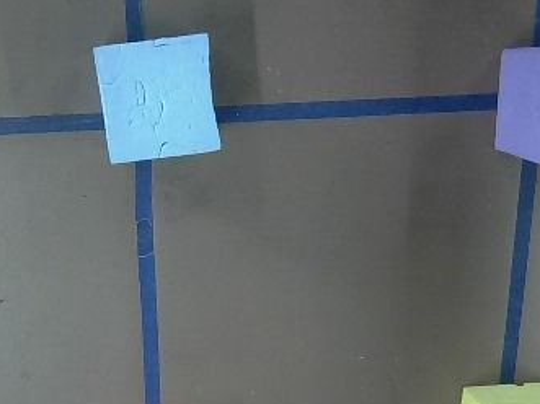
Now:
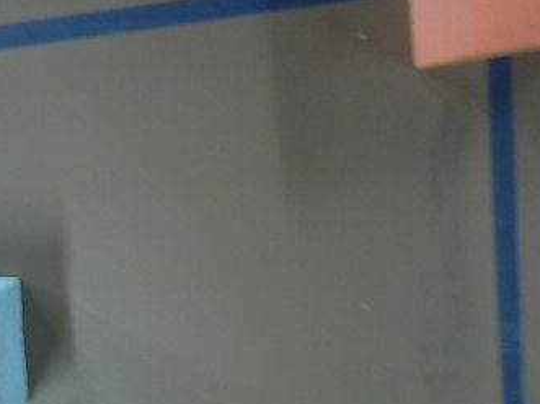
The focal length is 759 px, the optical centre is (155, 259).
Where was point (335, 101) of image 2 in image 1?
out of view
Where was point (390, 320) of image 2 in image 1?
out of view
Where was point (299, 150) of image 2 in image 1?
out of view
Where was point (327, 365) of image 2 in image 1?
out of view
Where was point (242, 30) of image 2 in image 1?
out of view
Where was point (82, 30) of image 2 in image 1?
out of view
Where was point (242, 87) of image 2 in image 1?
out of view
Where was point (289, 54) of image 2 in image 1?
out of view
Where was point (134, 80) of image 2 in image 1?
out of view
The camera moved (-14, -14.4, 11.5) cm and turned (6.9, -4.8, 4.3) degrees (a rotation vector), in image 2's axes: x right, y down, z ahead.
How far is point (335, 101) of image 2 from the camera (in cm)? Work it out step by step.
Same point in image 1: out of view, so can't triangulate
Estimated depth ≈ 31.1 cm
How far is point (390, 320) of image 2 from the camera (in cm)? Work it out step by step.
Same point in image 1: out of view, so can't triangulate
Estimated depth ≈ 32.6 cm
